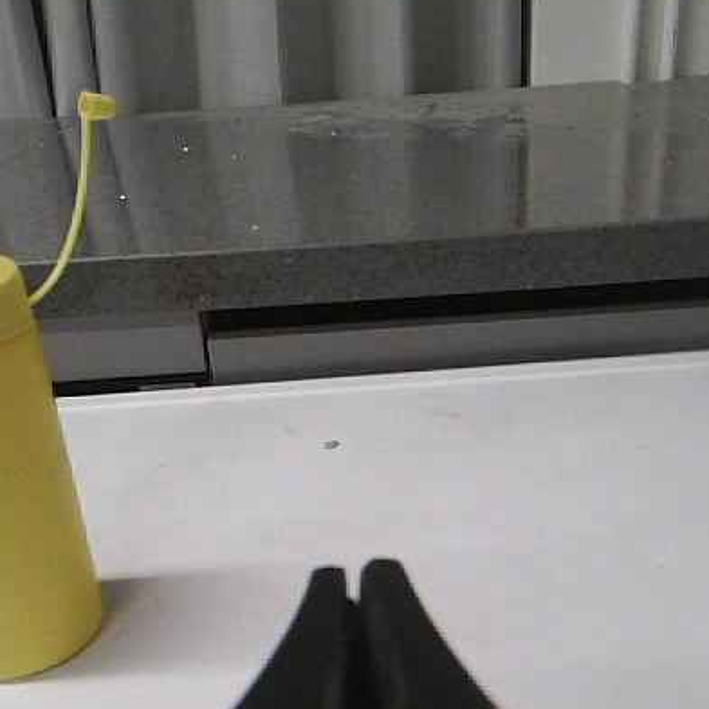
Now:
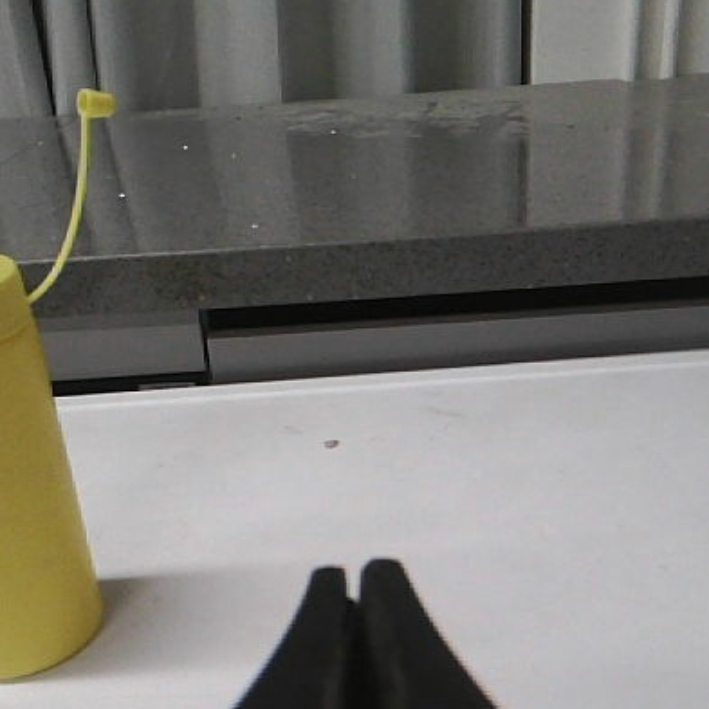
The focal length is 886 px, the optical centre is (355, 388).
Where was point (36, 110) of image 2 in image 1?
[37, 112]
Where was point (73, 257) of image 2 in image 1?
[74, 258]
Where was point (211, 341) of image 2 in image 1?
[212, 342]
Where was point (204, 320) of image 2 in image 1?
[205, 321]
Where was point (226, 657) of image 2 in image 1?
[227, 657]
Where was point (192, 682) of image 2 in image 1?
[192, 683]
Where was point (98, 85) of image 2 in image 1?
[98, 87]
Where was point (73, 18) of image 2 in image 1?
[73, 21]
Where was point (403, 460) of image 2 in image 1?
[403, 461]
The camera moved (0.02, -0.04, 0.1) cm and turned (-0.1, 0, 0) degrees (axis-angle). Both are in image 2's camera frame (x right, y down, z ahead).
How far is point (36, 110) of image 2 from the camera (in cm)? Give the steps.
In image 1: (37, 112)
Lens distortion: small
Corrected for the turn = (37, 112) rotated by (0.1, 0, 0) degrees = (37, 110)
Parallax in x = 37 - 36 = 1 px, too small to triangulate
Depth by eye ~ 112.2 cm
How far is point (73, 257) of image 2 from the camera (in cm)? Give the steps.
In image 1: (74, 258)
Lens distortion: small
Corrected for the turn = (74, 258) rotated by (0.1, 0, 0) degrees = (74, 256)
Parallax in x = 74 - 73 = 1 px, too small to triangulate
Depth by eye ~ 56.4 cm
